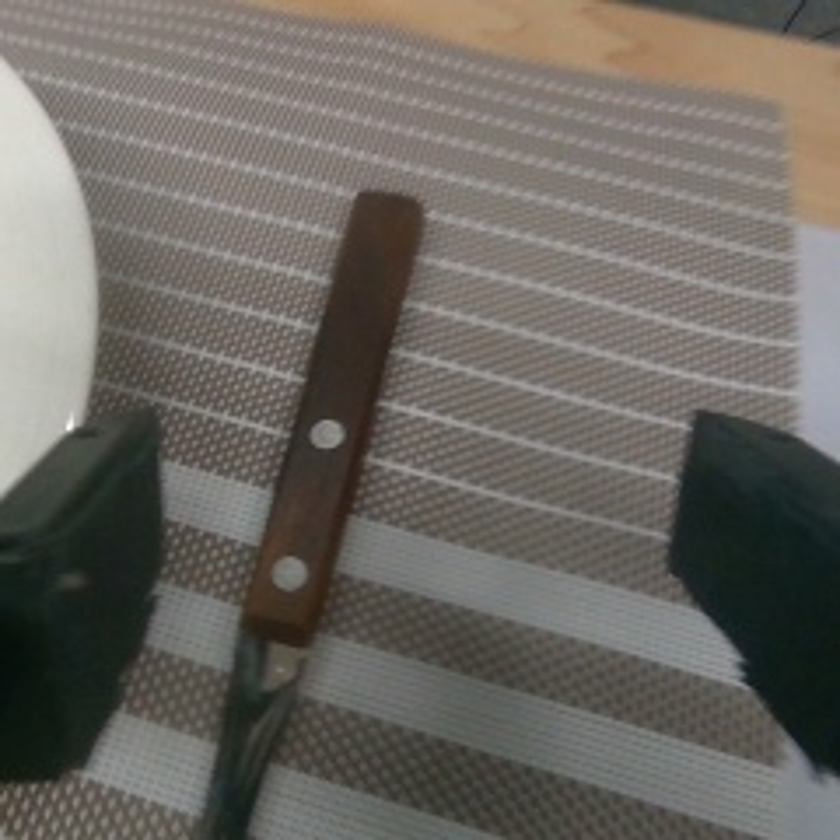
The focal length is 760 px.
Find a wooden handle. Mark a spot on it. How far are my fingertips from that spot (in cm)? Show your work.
Where the fingertips would meet: pixel (402, 464), depth ~ 11.2 cm
Wooden handle: pixel (309, 509), depth ~ 13.6 cm
Ahead = object depth - fingertip depth = 13.6 - 11.2 = 2.4 cm
Right of the fingertips ~ -1.5 cm
Down from the fingertips ~ 0.9 cm
Distance = sqrt(ahead**2 + right**2 + down**2) = sqrt(2.4**2 + (-1.5)**2 + 0.9**2) = 3.0 cm
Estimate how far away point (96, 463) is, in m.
0.083
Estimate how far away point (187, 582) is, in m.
0.138
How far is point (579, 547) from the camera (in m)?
0.142
